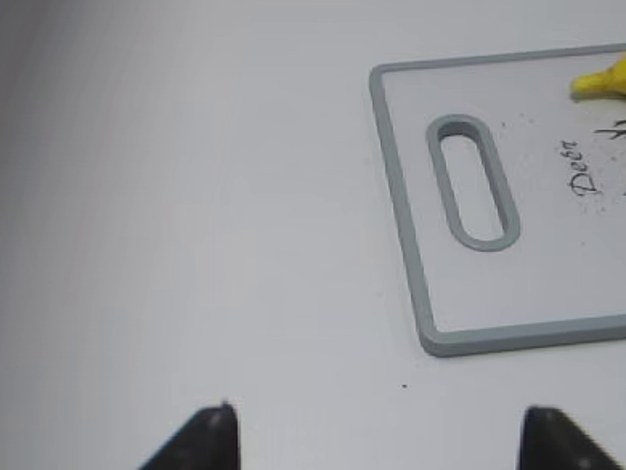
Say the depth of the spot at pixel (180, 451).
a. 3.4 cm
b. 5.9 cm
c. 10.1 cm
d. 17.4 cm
c
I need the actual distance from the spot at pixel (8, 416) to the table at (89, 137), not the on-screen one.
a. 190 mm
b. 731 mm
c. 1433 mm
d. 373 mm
a
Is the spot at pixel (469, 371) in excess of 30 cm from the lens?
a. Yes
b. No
a
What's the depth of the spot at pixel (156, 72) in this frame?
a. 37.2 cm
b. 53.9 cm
b
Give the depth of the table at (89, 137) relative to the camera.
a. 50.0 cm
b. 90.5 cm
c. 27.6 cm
a
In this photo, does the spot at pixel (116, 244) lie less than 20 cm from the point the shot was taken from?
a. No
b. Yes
a
